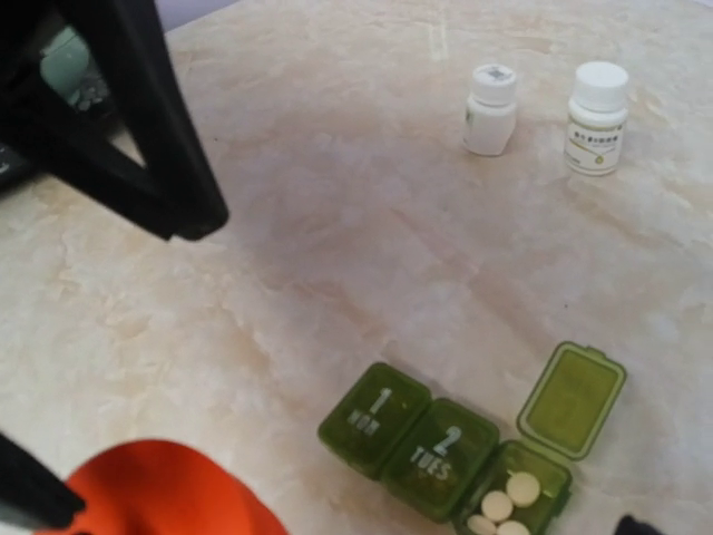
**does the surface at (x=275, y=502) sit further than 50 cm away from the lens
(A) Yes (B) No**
(B) No

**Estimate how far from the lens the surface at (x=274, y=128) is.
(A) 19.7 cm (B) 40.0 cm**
(B) 40.0 cm

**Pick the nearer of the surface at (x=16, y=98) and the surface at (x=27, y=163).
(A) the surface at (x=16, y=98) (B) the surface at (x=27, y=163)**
(A) the surface at (x=16, y=98)

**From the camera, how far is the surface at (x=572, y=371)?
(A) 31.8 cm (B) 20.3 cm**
(B) 20.3 cm

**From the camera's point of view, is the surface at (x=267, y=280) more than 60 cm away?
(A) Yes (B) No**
(B) No

